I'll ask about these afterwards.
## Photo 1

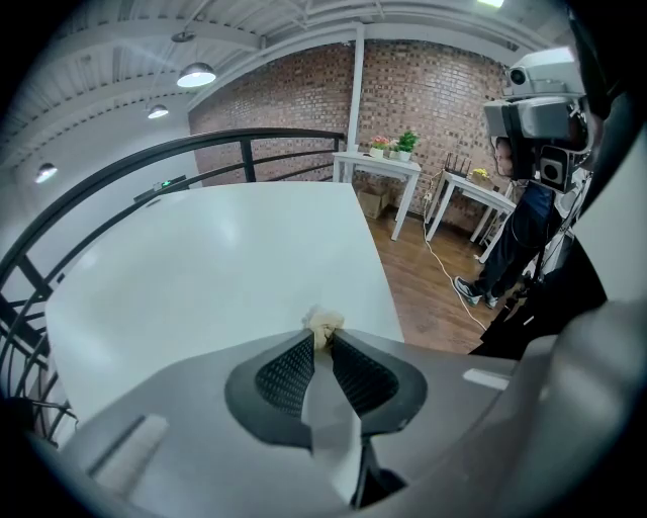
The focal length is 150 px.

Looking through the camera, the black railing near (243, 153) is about 87.9 centimetres away.
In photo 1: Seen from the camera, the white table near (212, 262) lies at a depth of 17.9 centimetres.
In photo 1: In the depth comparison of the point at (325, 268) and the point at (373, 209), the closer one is the point at (325, 268).
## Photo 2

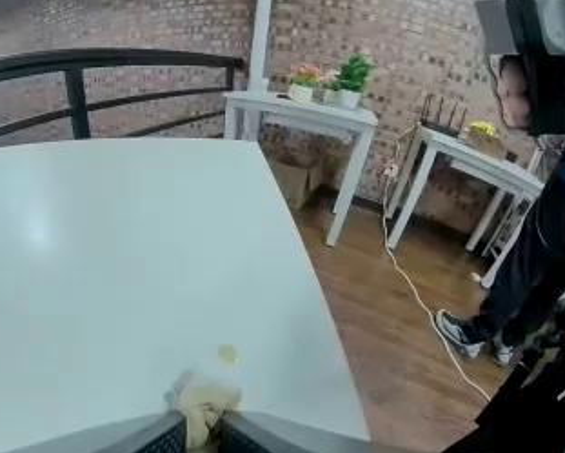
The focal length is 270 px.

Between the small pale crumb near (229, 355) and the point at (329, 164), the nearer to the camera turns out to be the small pale crumb near (229, 355).
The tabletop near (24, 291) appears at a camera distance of 13.1 centimetres.
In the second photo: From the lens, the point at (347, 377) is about 14.0 centimetres away.
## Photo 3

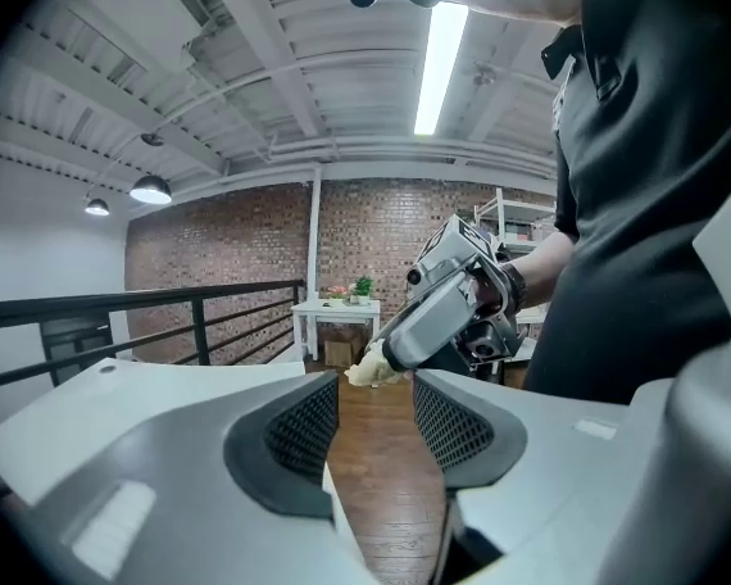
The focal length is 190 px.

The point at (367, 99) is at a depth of 155.0 centimetres.
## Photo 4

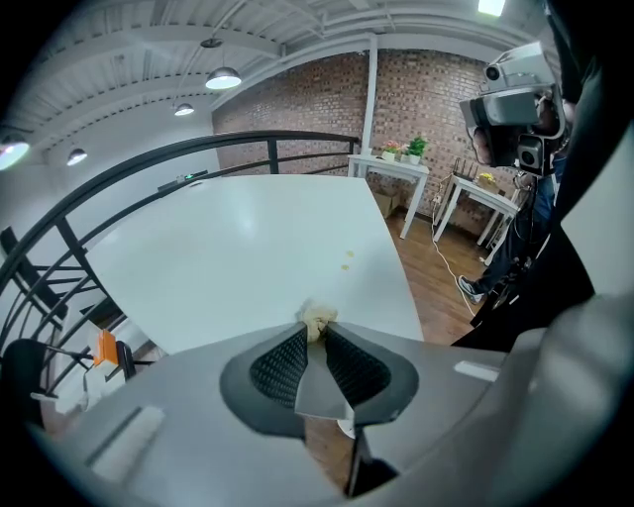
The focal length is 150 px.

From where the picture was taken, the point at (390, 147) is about 119.0 centimetres away.
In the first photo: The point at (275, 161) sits 274.6 centimetres from the camera.
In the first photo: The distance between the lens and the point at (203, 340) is 10.5 centimetres.
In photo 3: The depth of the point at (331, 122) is 193.7 centimetres.
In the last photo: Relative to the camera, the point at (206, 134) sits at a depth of 371.8 centimetres.
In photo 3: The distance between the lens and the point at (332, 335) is 264.6 centimetres.
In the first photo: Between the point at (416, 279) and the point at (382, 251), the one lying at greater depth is the point at (382, 251).
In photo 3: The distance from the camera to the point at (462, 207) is 232.4 centimetres.
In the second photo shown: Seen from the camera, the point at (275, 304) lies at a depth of 17.6 centimetres.
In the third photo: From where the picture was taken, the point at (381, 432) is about 120.5 centimetres away.
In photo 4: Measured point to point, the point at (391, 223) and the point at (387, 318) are 199.6 centimetres apart.
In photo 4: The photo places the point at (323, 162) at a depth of 260.6 centimetres.
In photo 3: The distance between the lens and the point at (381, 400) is 157.5 centimetres.
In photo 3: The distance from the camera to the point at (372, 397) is 163.3 centimetres.
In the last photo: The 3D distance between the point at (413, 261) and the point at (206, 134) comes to 674.3 centimetres.
